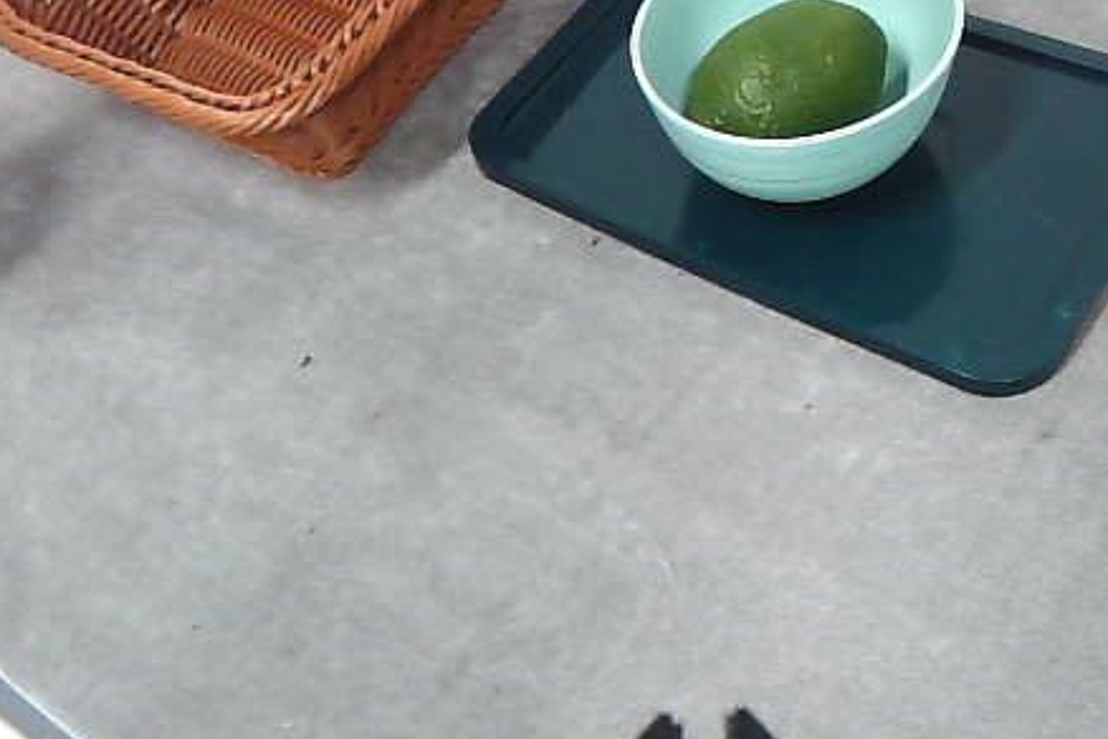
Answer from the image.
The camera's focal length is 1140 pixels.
* **width (the dark green avocado) (m):** 0.067
* **camera range to the dark tray (m):** 0.423
* **the dark green avocado at pixel x=793, y=67 ↔ the teal bowl at pixel x=904, y=120 distance (m):** 0.047
* **the dark green avocado distance from lens (m):** 0.409
